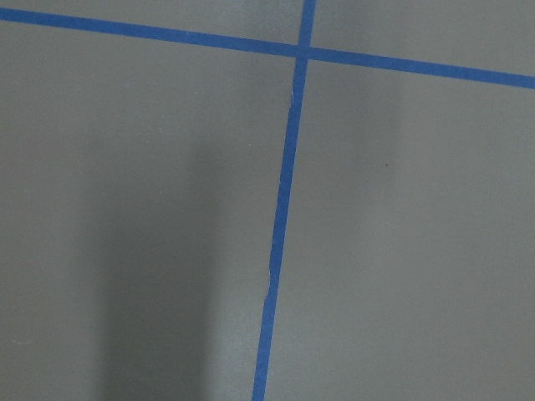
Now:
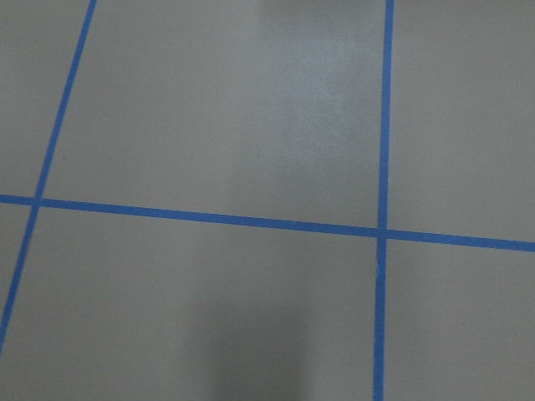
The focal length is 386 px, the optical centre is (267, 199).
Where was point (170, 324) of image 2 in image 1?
[28, 161]
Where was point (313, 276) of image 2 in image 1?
[212, 105]
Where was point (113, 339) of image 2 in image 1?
out of view
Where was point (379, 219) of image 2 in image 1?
[302, 32]
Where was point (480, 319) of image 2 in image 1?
[407, 160]
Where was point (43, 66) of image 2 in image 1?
out of view
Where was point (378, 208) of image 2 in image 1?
[300, 18]
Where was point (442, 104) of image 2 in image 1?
out of view
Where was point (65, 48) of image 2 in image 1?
out of view
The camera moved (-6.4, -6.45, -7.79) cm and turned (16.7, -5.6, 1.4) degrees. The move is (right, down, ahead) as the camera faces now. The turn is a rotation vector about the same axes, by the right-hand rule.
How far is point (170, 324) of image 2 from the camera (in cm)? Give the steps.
In image 1: (28, 161)
Lens distortion: small
With the camera's turn undone = (28, 161) rotated by (-16.7, 5.6, -1.4) degrees = (75, 279)
Disparity in x = 75 - 170 = -95 px
Pixels from centre = 75 - 267 = -192 px
Depth = (focal length × move right - pixels from centre × move ahead) / disparity = (386 × (-6.4) - (-192) × (-7.79)) / (-95) = (-2470.4 - 1495.68) / (-95) = -3966.08 / (-95) = 41.7 cm
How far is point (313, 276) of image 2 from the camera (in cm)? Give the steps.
In image 1: (212, 105)
Lens distortion: small
With the camera's turn undone = (212, 105) rotated by (-16.7, 5.6, -1.4) degrees = (250, 221)
Disparity in x = 250 - 313 = -63 px
Pixels from centre = 250 - 267 = -17 px
Depth = (focal length × move right - pixels from centre × move ahead) / disparity = (386 × (-6.4) - (-17) × (-7.79)) / (-63) = (-2470.4 - 132.43) / (-63) = -2602.83 / (-63) = 41.3 cm
